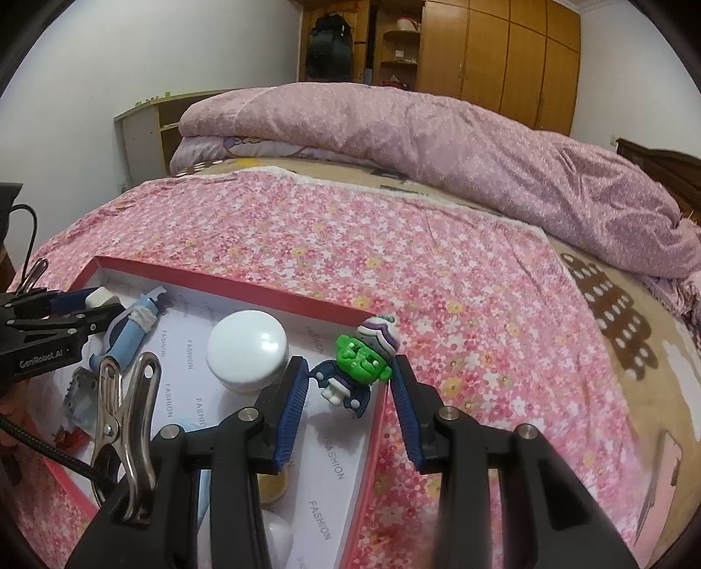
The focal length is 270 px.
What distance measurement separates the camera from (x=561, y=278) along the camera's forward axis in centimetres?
25.5

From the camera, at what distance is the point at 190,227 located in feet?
0.916

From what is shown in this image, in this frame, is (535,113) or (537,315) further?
(535,113)

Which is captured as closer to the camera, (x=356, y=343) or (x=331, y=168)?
(x=356, y=343)

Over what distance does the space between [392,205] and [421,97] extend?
1.550ft

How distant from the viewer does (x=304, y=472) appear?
4.53 inches

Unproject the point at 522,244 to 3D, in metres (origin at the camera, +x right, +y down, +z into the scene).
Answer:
(0.234, -0.069, 0.310)

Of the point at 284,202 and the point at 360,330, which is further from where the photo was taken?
the point at 284,202

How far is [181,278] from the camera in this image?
0.165 metres

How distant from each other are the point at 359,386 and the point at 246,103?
2.516 feet

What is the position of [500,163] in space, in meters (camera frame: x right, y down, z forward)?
(0.301, -0.265, 0.438)

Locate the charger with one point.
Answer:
[102,298]

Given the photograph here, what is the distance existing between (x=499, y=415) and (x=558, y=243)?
42.7cm

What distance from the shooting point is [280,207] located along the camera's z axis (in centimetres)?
32.8

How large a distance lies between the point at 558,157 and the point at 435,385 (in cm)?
57.5

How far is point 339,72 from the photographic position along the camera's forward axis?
2.180 m

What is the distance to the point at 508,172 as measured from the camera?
431 millimetres

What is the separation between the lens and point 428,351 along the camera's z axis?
6.54 inches

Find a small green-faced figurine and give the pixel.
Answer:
[362, 359]
